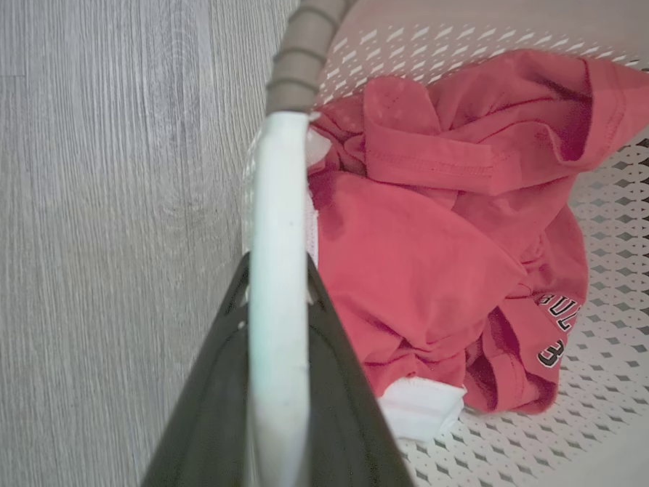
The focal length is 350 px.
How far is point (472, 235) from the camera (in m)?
0.179
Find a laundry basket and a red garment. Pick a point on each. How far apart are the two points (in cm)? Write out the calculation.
Laundry basket: at (646, 424), depth ≈ 18.0 cm
Red garment: at (452, 256), depth ≈ 17.8 cm
Difference across the image ≈ 14.7 cm
Depth difference = 18.0 - 17.8 = 0.2 cm
Distance = sqrt(difference across the image^2 + depth difference^2) = sqrt(14.7^2 + 0.2^2) = 14.7 cm
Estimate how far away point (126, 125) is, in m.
0.254
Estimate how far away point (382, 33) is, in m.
0.143
